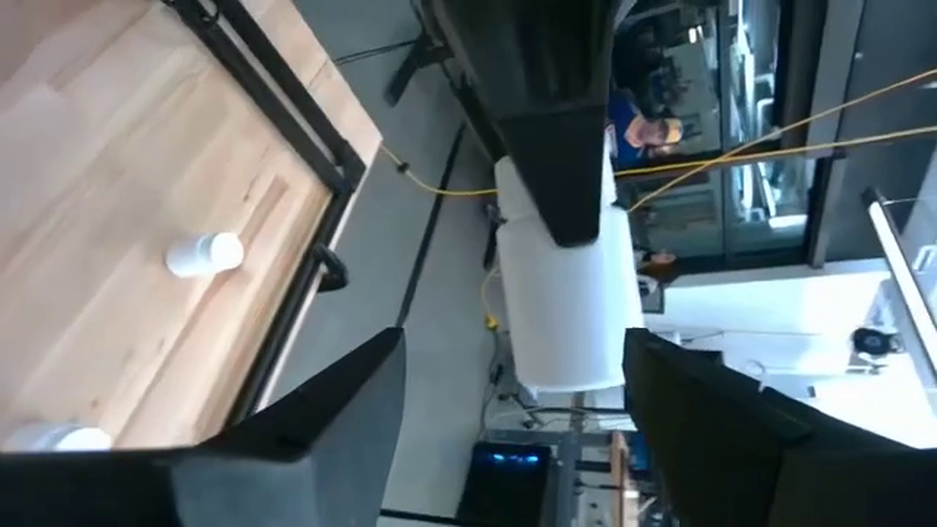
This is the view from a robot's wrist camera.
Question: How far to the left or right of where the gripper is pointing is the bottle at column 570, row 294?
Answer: 0.6 inches to the right

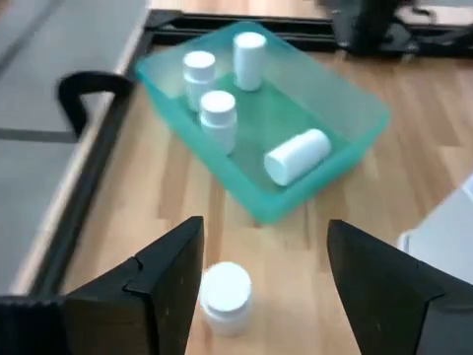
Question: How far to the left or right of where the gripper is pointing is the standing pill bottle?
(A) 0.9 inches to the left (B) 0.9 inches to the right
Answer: (A) 0.9 inches to the left

